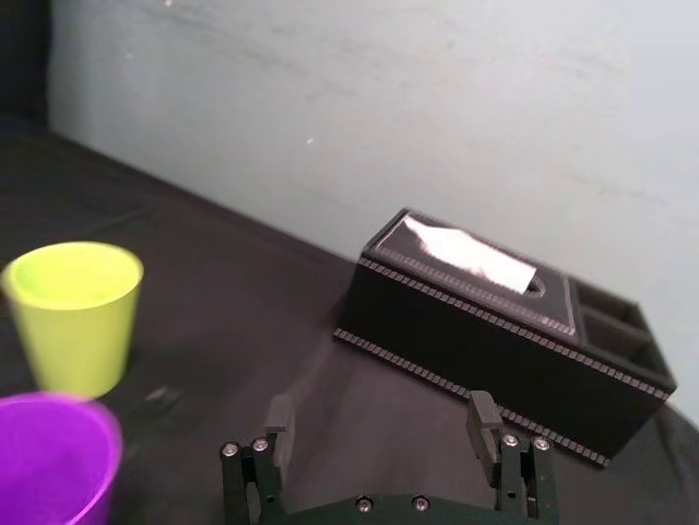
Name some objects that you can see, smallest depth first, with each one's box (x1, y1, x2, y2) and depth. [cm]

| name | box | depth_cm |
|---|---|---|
| purple cup | [0, 394, 122, 525] | 18.4 |
| yellow-green cup | [1, 242, 143, 398] | 21.8 |
| black tissue box | [335, 209, 676, 466] | 30.6 |
| white tissue | [404, 217, 536, 294] | 37.2 |

